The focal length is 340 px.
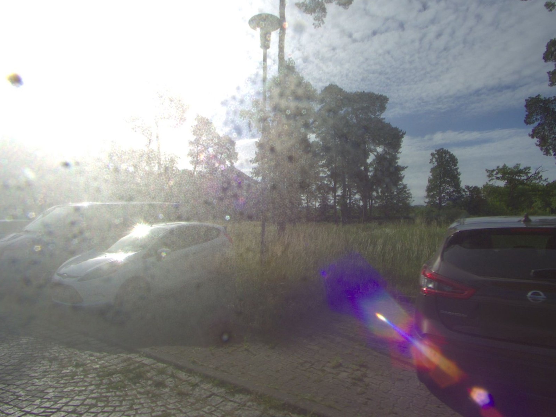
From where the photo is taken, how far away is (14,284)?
21.5 ft

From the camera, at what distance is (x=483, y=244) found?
119 inches

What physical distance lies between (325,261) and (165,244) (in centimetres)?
366

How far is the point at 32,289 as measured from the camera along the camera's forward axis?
7587 millimetres

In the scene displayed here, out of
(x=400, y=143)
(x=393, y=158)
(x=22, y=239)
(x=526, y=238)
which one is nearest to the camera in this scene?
(x=526, y=238)

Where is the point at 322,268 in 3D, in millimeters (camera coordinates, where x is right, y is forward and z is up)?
(991, 7616, -1294)

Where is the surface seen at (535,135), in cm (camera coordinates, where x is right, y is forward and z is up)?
(2852, 3808, 782)

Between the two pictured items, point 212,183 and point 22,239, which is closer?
point 22,239

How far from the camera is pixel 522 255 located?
3044mm

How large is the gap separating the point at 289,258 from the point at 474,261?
286 centimetres

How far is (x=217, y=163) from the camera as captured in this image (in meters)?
72.2

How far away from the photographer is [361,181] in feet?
185

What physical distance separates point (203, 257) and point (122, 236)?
1.76m

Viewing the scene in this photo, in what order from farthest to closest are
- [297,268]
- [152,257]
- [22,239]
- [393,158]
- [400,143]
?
1. [393,158]
2. [400,143]
3. [22,239]
4. [152,257]
5. [297,268]

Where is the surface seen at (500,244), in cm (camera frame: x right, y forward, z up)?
(184, 282, -28)

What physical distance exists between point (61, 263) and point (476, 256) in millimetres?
6375

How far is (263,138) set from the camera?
6.68 m

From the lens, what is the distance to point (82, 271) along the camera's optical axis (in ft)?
18.4

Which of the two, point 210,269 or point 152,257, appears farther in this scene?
point 210,269

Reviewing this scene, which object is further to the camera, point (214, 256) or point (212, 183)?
point (212, 183)

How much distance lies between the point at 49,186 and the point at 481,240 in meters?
31.9

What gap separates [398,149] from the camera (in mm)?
46856

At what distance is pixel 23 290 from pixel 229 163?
6153 cm
